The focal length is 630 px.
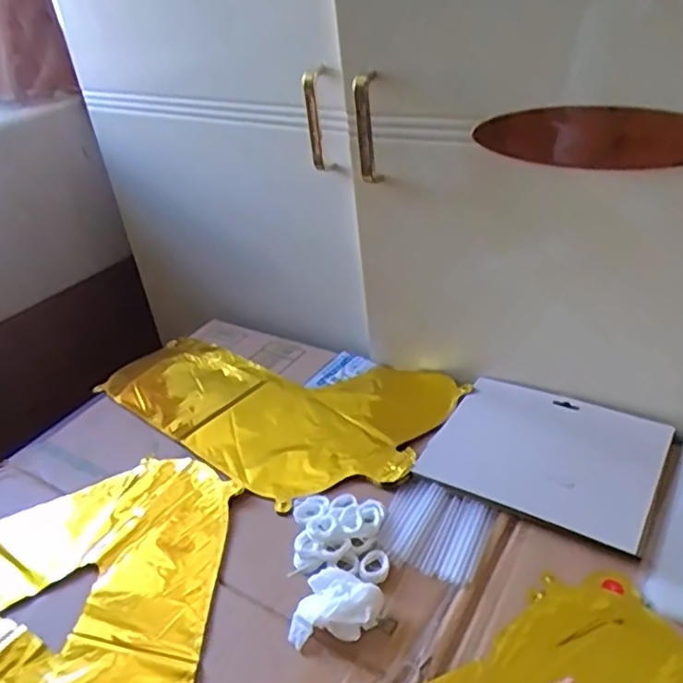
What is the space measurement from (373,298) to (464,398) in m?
0.161

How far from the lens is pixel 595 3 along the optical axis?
0.717 metres

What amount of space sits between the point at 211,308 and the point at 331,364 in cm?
48.4

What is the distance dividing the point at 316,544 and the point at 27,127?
99.2 centimetres

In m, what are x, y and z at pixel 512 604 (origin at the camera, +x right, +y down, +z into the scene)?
(0.127, 0.195, 0.466)

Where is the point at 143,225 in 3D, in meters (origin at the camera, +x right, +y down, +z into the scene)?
(-0.336, -0.196, 1.063)

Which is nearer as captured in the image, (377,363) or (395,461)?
(395,461)

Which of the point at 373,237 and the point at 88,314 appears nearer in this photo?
the point at 373,237

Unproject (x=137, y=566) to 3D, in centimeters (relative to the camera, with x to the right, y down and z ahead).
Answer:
(-17.1, 18.8, 52.6)

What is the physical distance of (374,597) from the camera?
18.28 inches

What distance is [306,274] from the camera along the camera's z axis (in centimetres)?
111.2

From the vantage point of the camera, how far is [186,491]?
585 millimetres

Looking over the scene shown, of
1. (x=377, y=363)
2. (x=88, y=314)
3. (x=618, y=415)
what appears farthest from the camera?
(x=88, y=314)

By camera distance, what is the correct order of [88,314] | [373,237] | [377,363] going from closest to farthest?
[373,237], [377,363], [88,314]

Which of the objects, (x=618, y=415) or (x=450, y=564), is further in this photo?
(x=618, y=415)

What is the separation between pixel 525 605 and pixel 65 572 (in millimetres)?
377

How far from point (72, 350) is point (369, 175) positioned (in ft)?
2.501

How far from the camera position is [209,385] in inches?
29.39

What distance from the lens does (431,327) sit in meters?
0.722

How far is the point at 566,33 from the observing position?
2.371ft

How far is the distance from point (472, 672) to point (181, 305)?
89.0cm

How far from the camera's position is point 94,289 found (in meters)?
1.089

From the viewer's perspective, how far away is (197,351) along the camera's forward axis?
32.87 inches
